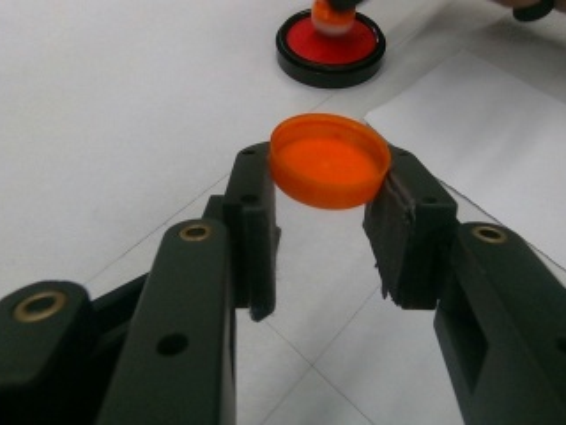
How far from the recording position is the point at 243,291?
0.088 metres

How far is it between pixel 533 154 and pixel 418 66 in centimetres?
9.0

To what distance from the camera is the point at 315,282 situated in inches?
6.45

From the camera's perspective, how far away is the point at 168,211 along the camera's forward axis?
0.606 ft

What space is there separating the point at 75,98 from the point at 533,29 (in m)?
0.308

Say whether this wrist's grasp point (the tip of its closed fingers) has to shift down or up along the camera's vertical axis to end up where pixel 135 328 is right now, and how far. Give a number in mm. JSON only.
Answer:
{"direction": "down", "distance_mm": 21}

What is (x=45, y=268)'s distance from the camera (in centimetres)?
16.9

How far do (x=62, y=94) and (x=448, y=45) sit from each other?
24.8cm

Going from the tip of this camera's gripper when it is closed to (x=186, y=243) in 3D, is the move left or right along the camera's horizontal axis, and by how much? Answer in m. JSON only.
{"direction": "left", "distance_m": 0.027}

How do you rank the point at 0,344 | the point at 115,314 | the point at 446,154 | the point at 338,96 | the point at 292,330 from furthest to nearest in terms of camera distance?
the point at 338,96 > the point at 446,154 > the point at 292,330 > the point at 115,314 > the point at 0,344

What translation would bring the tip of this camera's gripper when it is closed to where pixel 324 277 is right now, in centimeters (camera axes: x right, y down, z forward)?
(1.0, 3.2, 5.8)

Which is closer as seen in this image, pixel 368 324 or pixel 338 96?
pixel 368 324

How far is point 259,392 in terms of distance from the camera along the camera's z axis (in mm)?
140

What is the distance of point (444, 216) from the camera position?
0.083m

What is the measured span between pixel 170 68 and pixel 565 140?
0.772 feet

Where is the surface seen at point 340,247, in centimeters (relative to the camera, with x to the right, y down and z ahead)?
(2.6, 1.6, 17.3)

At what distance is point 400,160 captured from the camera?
0.343ft

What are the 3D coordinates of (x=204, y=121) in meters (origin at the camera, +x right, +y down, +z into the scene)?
(-0.044, -0.051, 0.218)

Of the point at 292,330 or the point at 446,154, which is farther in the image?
the point at 446,154

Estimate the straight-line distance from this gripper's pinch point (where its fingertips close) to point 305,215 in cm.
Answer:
7.5

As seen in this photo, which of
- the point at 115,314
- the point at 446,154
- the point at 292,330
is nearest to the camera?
the point at 115,314

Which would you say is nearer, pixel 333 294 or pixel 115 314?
pixel 115 314

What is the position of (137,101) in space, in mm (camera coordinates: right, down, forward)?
(-85, -65, 227)

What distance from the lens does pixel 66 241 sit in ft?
0.579

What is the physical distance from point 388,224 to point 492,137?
14.9 cm

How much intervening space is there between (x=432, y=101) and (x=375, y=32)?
6.0 centimetres

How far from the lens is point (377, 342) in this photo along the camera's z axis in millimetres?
149
